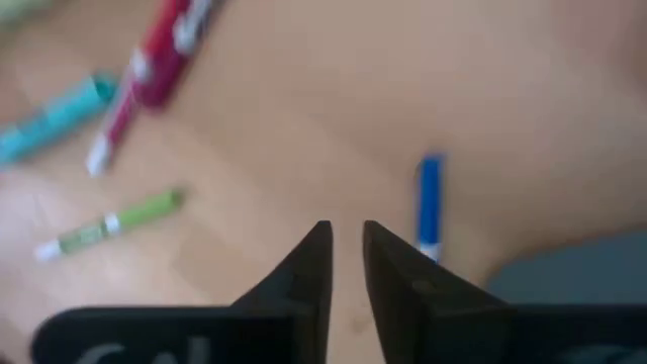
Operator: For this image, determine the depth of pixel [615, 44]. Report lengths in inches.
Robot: Around 5.6in
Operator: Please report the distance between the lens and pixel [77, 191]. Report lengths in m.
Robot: Around 0.239m
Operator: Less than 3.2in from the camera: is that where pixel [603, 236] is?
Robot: No
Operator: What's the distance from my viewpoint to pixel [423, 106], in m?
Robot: Around 0.166m
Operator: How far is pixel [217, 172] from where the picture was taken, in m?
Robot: Around 0.205m
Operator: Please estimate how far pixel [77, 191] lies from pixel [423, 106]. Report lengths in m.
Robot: Around 0.246m
